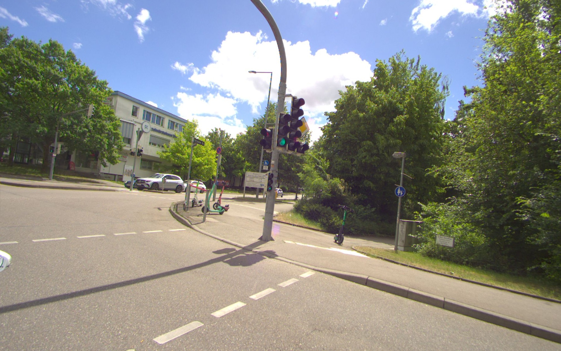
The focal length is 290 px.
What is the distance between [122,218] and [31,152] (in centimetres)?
5293

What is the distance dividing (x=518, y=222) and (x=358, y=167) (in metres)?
12.6

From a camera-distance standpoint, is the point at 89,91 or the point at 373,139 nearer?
the point at 373,139

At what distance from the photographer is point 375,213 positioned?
23056mm

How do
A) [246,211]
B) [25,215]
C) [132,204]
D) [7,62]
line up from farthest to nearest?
1. [7,62]
2. [246,211]
3. [132,204]
4. [25,215]

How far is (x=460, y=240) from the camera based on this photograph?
10138 millimetres

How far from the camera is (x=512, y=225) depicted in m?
9.21

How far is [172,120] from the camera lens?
4418 centimetres

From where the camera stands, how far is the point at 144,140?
130 feet

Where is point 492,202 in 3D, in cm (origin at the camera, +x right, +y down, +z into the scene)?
(712, 63, 976)

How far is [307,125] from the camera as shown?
8118mm

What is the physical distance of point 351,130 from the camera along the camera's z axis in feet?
72.3

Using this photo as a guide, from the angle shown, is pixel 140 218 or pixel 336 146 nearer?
pixel 140 218

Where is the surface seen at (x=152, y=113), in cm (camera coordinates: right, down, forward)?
(-1831, -951, 4079)

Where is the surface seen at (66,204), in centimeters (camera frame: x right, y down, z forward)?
(-744, 69, 995)

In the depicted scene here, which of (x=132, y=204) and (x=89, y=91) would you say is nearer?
(x=132, y=204)

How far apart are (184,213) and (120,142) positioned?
84.7 ft

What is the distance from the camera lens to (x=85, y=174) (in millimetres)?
33578

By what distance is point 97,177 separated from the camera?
1348 inches

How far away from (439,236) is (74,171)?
37.3 meters

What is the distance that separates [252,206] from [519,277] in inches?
502

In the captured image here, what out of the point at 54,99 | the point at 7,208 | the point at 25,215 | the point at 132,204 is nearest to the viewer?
the point at 25,215

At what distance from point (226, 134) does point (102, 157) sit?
29472mm
